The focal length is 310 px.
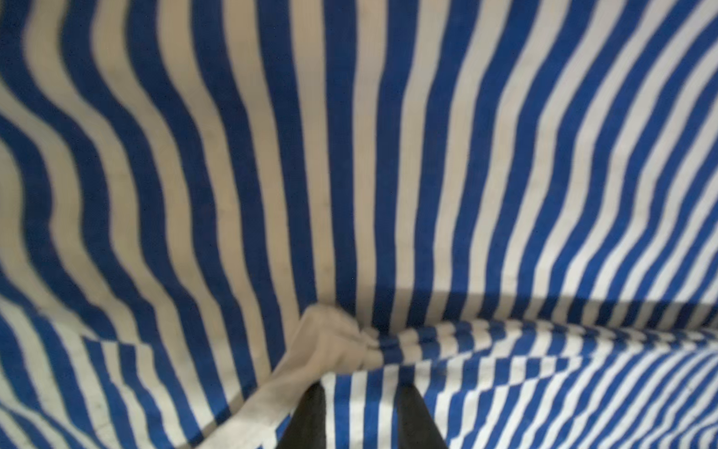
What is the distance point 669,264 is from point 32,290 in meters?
0.186

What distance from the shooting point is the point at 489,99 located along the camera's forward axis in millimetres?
75

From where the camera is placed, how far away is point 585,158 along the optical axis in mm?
82

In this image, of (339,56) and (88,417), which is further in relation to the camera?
(88,417)

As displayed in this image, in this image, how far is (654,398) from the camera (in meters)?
0.115

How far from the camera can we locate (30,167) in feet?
0.242

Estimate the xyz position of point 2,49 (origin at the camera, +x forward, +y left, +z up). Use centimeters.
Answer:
(6.5, 7.4, 3.4)

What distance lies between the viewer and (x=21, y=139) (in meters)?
0.072

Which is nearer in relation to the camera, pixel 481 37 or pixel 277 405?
pixel 481 37

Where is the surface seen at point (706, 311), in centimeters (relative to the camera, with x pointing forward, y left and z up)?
(10.4, -12.1, -2.8)

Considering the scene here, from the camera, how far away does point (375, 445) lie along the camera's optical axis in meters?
0.108

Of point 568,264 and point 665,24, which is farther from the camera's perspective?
point 568,264

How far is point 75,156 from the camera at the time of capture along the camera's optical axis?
0.244ft

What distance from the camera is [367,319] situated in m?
0.095

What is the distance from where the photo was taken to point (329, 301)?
92mm

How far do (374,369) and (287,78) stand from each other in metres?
0.079

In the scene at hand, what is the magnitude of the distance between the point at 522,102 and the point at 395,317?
66 millimetres

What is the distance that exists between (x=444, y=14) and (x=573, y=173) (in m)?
0.052

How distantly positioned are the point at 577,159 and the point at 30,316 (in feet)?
0.502

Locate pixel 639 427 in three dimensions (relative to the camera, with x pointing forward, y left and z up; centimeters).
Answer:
(12.2, -11.5, -7.8)

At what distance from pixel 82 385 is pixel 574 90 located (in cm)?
15.8
